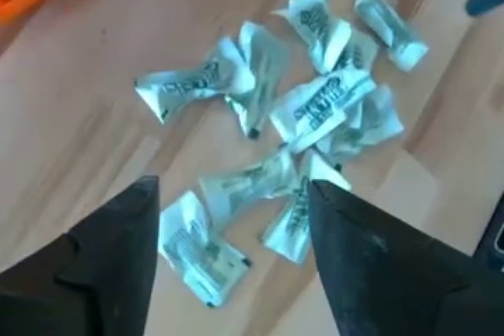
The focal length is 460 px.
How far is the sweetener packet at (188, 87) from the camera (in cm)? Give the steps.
Physical size ≈ 5.8 cm
Endpoints: (150, 106), (244, 60)
Size in pixels = √((244 - 150)² + (106 - 60)²) = 105 px
Depth = focal length · physical size / size in pixels = 460 · 5.8 / 105 = 25.4 cm
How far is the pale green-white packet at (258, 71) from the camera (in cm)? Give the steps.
Physical size ≈ 5.8 cm
Endpoints: (245, 133), (267, 31)
Size in pixels = √((267 - 245)² + (133 - 31)²) = 104 px
Depth = focal length · physical size / size in pixels = 460 · 5.8 / 104 = 25.7 cm
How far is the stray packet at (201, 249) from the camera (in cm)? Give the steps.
Physical size ≈ 2.9 cm
Endpoints: (176, 271), (219, 235)
Size in pixels = √((219 - 176)² + (271 - 235)²) = 56 px
Depth = focal length · physical size / size in pixels = 460 · 2.9 / 56 = 23.8 cm
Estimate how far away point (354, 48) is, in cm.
27.3
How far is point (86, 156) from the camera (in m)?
0.225
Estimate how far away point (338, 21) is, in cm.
26.6
